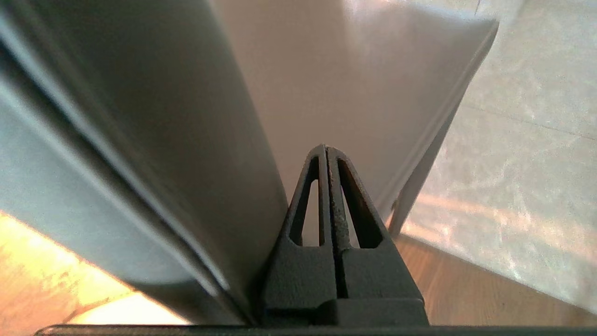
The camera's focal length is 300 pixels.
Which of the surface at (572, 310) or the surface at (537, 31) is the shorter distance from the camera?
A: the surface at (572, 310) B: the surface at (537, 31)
A
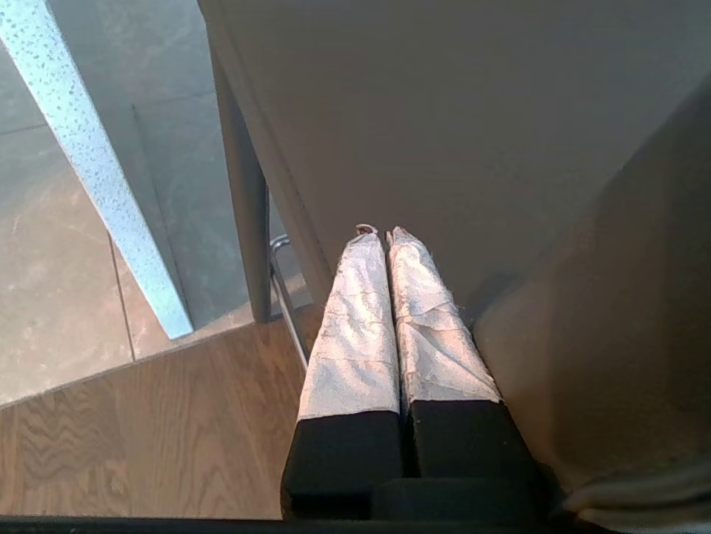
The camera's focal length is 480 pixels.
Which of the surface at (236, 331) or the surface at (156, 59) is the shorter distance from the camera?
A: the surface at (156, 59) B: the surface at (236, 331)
B
